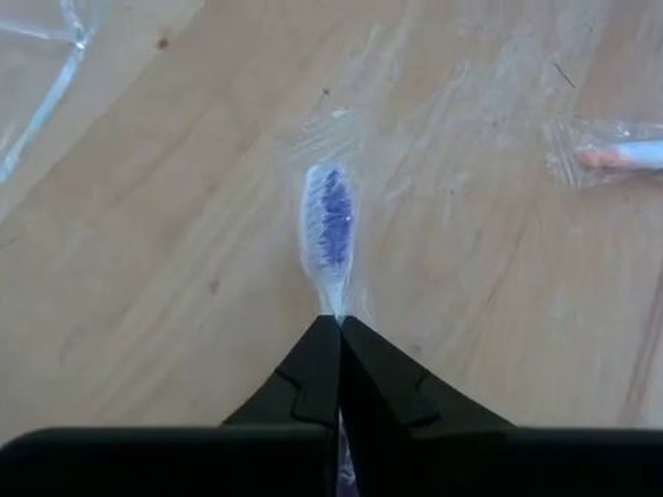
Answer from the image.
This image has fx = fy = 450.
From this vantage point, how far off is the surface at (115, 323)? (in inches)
I'd estimate 4.7 inches.
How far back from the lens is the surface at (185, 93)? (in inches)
Approximately 5.9 inches.
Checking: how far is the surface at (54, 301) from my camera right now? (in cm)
11.8 centimetres, roughly.
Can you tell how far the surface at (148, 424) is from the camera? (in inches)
The camera is 4.4 inches from the surface at (148, 424).
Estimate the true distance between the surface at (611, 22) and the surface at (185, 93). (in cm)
Looks like 17.8 centimetres.
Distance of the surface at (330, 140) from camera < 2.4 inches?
no
